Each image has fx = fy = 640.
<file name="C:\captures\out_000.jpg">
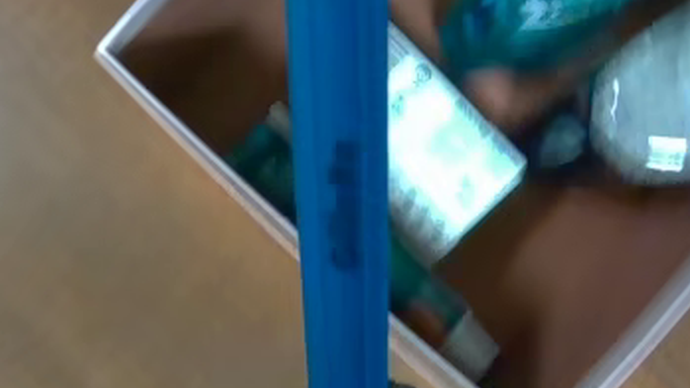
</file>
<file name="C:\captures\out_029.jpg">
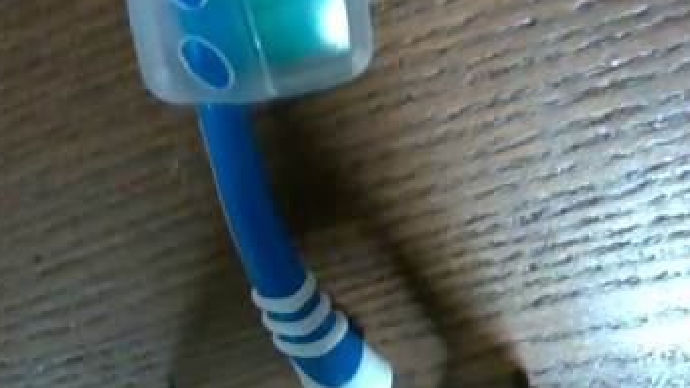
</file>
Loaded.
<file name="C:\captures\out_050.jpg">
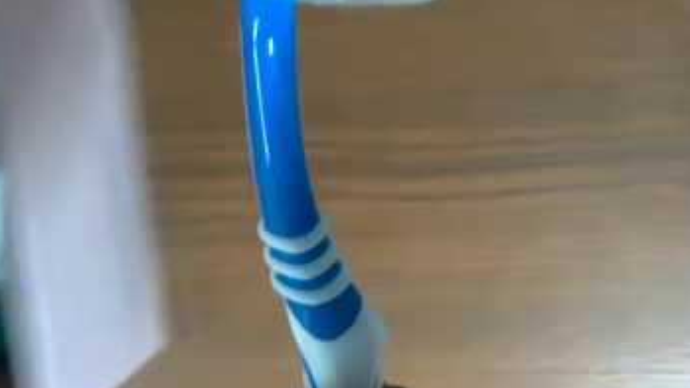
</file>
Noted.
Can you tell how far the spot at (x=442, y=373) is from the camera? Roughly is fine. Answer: Somewhere near 26 cm.
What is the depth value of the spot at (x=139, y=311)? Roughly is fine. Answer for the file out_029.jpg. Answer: Maybe 9 cm.
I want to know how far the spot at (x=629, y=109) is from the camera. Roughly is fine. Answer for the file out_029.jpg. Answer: Approximately 8 cm.
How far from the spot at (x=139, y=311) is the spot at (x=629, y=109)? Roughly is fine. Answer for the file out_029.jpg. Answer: roughly 7 cm
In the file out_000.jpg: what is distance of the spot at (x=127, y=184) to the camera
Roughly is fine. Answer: Roughly 29 cm.
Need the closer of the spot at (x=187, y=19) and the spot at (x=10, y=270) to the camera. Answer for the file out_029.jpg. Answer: The nearer one is the spot at (x=187, y=19).
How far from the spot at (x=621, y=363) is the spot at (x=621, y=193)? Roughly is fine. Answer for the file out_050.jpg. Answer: Roughly 7 cm in a straight line.
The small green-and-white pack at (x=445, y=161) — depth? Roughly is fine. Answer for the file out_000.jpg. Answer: About 27 cm.
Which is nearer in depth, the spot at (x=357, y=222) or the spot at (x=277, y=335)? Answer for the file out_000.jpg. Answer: The spot at (x=357, y=222), it seems.
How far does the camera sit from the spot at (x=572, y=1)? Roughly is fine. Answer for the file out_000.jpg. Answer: About 20 cm.
